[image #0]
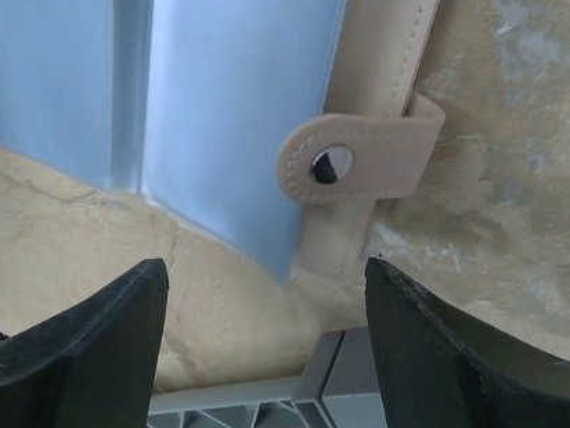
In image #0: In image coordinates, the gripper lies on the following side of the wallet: right.
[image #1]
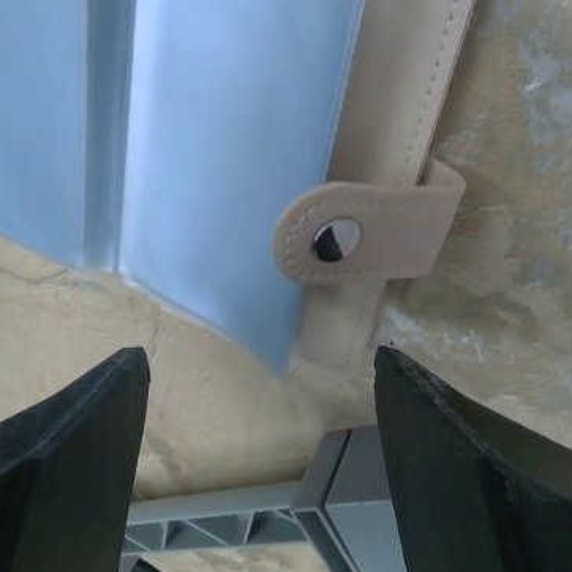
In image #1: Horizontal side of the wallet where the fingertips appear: right
